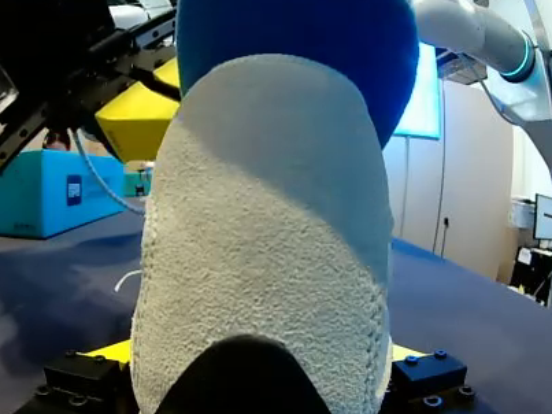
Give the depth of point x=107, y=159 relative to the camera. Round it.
58 cm.
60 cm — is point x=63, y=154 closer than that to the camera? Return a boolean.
True
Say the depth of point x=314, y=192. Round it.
7 cm.
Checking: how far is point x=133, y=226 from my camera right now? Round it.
50 cm.
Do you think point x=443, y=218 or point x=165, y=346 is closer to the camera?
Point x=165, y=346.
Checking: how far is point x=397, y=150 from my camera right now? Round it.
184 cm.
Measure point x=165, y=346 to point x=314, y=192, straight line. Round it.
5 cm.
